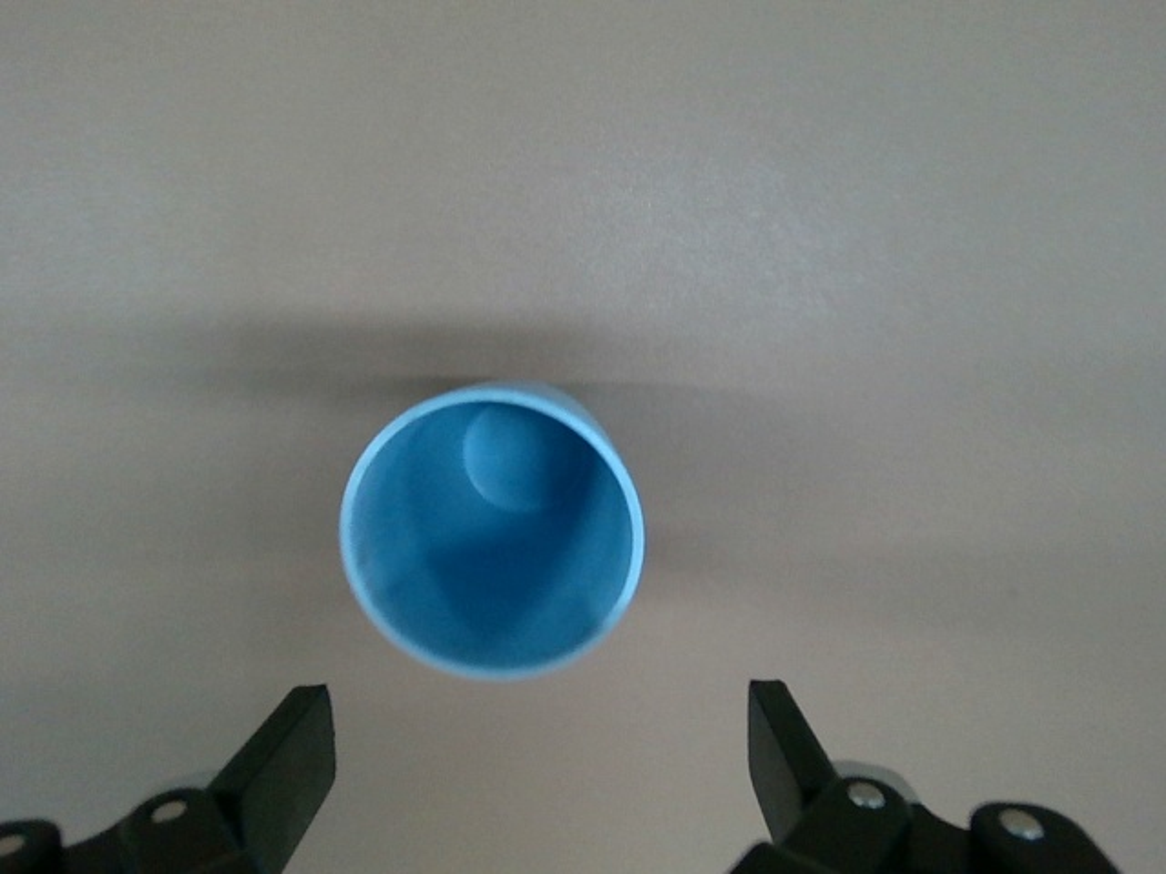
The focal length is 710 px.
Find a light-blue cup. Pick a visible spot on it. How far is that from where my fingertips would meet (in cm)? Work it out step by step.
Where the fingertips would meet: pixel (541, 696), depth ≈ 16.4 cm
Light-blue cup: pixel (492, 518), depth ≈ 28.3 cm
Forward = object depth − fingertip depth = 28.3 − 16.4 = 11.9 cm
Right of the fingertips ≈ -2.7 cm
Down from the fingertips ≈ -2.8 cm
Total distance = √(forward² + right² + down²) = √(11.9² + (-2.7)² + (-2.8)²) = 12.5 cm
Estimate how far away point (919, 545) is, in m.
0.293
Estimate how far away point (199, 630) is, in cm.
30.2
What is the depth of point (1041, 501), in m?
0.288
